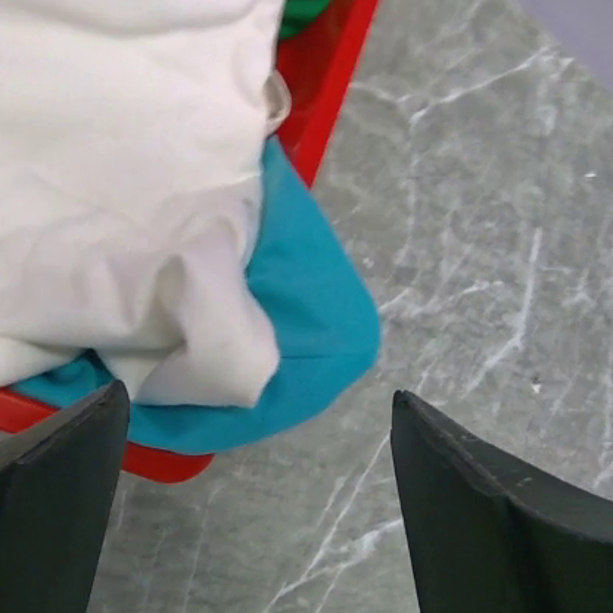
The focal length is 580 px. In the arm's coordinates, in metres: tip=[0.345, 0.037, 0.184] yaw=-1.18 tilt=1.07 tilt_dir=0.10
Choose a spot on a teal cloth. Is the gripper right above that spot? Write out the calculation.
Teal cloth: pixel (304, 280)
Going straight down, the gripper lands at: (178, 400)
Error right in the picture ≈ 0.057 m
Error up in the picture ≈ 0.052 m
Picture right, in the arm's axes = (cos(yaw), sin(yaw)) = (cos(-1.18), sin(-1.18)) = (0.381, -0.925)
Picture up, in the arm's axes = (-sin(yaw), cos(yaw)) = (0.925, 0.381)
Move = error right × picture right + error up × picture up = 0.057 × (0.381, -0.925) + 0.052 × (0.925, 0.381) = (0.070, -0.033) m
New position = tip + move = (0.345, 0.037) + (0.070, -0.033) = (0.415, 0.004) m
Length of the move = √(0.070² + (-0.033)²) = 0.077 m
Lined up (within 0.02 m)? 0.077 ≥ 0.02, so no
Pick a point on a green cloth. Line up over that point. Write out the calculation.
Green cloth: pixel (301, 8)
Going straight down, the gripper lands at: (178, 400)
Error right in the picture ≈ 0.081 m
Error up in the picture ≈ 0.220 m
Picture right, in the arm's axes = (cos(yaw), sin(yaw)) = (cos(-1.18), sin(-1.18)) = (0.381, -0.925)
Picture up, in the arm's axes = (-sin(yaw), cos(yaw)) = (0.925, 0.381)
Move = error right × picture right + error up × picture up = 0.081 × (0.381, -0.925) + 0.220 × (0.925, 0.381) = (0.234, 0.009) m
New position = tip + move = (0.345, 0.037) + (0.234, 0.009) = (0.579, 0.046) m
Length of the move = √(0.234² + 0.009²) = 0.234 m
Lined up to begin with (within 0.02 m)? 0.234 ≥ 0.02, so no
